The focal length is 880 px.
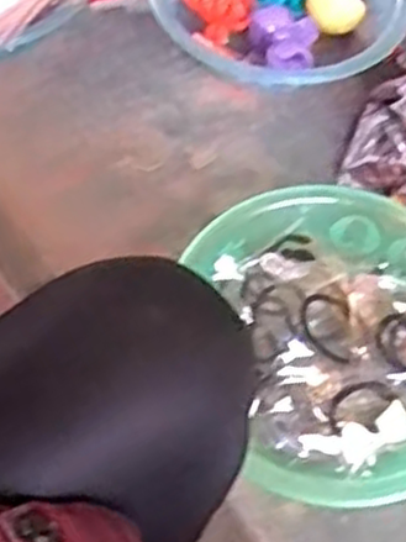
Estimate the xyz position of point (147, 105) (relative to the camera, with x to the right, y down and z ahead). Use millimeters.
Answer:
(-51, -153, 808)

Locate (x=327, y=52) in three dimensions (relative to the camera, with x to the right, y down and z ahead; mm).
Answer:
(119, -208, 830)

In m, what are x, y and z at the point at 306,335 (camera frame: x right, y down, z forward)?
(0.075, 0.046, 0.644)

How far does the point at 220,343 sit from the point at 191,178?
35.4cm

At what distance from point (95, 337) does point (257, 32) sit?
0.456m

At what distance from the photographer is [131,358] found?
0.422 meters

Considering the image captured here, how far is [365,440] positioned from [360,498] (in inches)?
1.52

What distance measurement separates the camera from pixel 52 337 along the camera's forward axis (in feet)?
1.385

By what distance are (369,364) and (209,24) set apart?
37.1 centimetres

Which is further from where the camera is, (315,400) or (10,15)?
(10,15)

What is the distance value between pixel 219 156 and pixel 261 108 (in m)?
0.064

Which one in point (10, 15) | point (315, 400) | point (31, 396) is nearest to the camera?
point (31, 396)

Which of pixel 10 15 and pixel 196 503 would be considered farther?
pixel 10 15

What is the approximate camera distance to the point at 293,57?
778 millimetres

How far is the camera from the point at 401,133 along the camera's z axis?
732 millimetres

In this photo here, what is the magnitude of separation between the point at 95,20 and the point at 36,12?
0.100m

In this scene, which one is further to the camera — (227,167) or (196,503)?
(227,167)

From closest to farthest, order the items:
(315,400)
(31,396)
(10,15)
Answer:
(31,396) → (315,400) → (10,15)

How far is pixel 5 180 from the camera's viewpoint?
0.768 meters

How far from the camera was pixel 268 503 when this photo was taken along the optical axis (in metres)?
0.632

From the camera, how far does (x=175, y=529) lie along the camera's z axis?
453 mm

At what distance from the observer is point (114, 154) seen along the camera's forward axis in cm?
77.1

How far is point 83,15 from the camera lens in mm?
838
